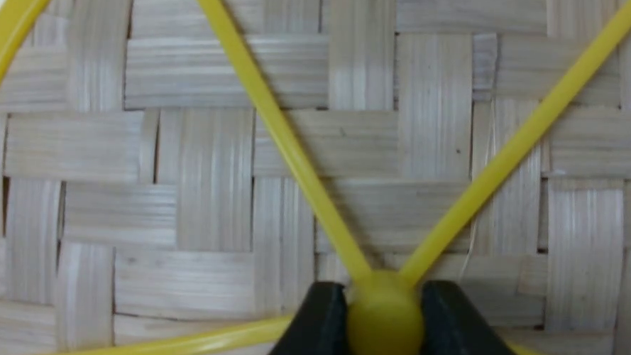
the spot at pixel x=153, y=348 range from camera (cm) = 12.6
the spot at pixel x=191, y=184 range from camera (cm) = 12.3
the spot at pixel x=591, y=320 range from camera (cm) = 11.5
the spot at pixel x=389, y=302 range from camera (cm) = 10.2
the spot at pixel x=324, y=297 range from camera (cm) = 10.7
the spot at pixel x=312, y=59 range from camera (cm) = 12.2
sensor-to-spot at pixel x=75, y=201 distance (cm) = 13.1
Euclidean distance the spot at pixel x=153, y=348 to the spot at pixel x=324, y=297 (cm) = 4.0
